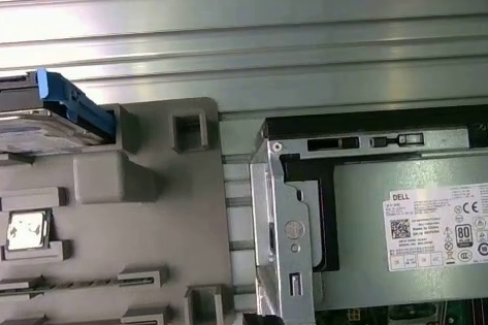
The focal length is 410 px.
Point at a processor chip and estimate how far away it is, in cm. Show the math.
Location: (29, 226)
Edge pixels: (7, 230), (49, 230)
Apparent size = 49 − 7 = 42 px
Physical size ≈ 3.6 cm
Distance from the camera = focal length × physical size ÷ apparent size = 410 × 3.6 ÷ 42 = 35.1 cm
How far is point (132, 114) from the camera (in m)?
0.367
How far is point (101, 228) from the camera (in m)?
0.365
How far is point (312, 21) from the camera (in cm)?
38.3
